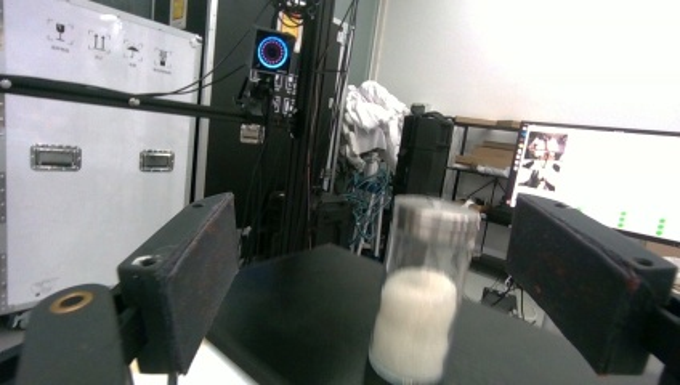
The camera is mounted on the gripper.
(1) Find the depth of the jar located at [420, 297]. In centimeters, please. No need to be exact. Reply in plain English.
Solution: From where the picture was taken, the jar located at [420, 297] is about 19 centimeters away.
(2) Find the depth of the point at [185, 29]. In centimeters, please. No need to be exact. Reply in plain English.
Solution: From where the picture was taken, the point at [185, 29] is about 183 centimeters away.
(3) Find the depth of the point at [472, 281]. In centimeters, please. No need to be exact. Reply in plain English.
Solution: From where the picture was taken, the point at [472, 281] is about 252 centimeters away.
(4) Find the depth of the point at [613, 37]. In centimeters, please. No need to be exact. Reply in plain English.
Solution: From where the picture was taken, the point at [613, 37] is about 236 centimeters away.
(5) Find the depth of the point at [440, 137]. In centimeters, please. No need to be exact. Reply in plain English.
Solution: From where the picture was taken, the point at [440, 137] is about 233 centimeters away.
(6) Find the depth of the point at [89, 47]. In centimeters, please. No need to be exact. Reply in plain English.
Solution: From where the picture was taken, the point at [89, 47] is about 142 centimeters away.
